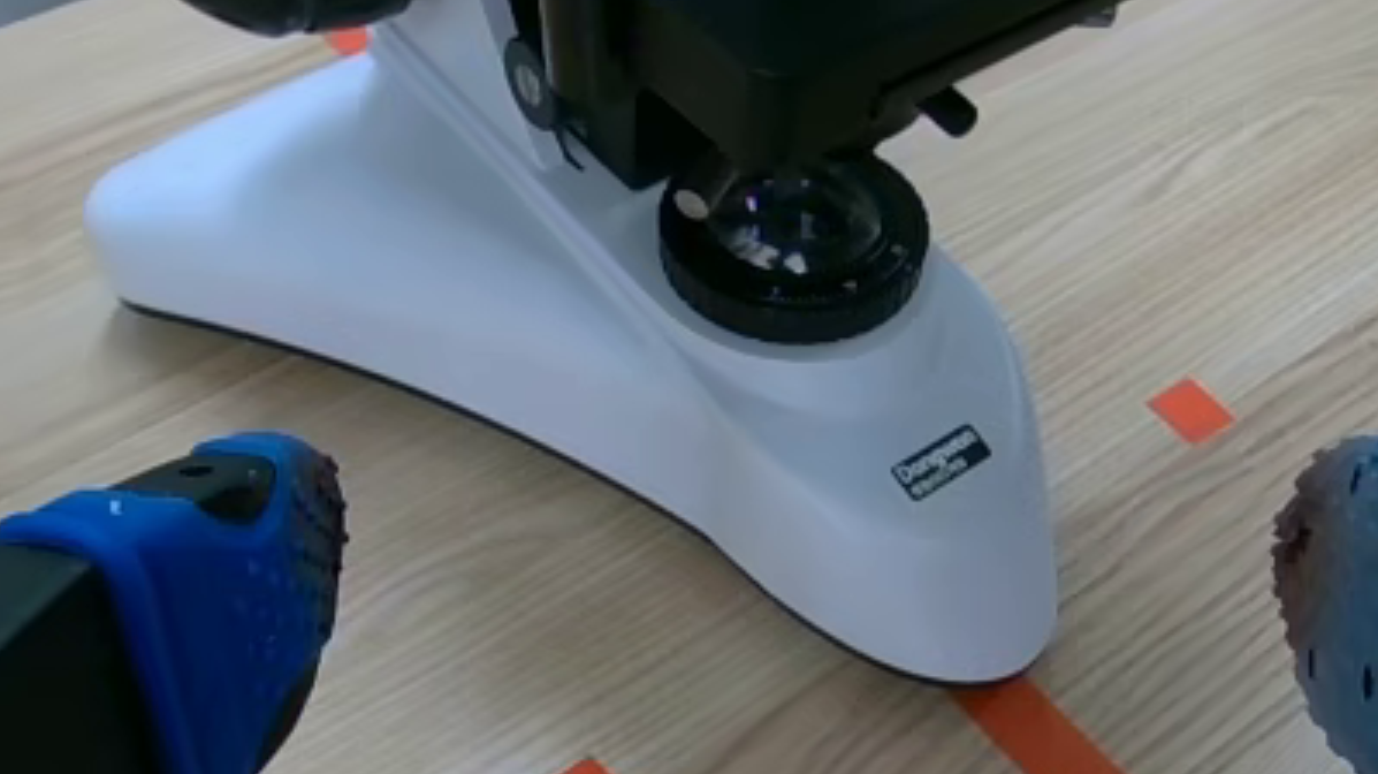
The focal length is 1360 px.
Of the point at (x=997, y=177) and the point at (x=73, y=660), the point at (x=997, y=177) is lower.
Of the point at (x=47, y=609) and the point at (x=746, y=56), the point at (x=746, y=56) is lower.
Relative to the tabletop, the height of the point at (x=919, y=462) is 58 mm.
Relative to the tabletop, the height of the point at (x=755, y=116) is 174 mm.
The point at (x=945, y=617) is 32 mm above the tabletop.
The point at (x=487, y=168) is 65 mm above the tabletop.
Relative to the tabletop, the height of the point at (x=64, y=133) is 0 mm.
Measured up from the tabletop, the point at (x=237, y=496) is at 214 mm.
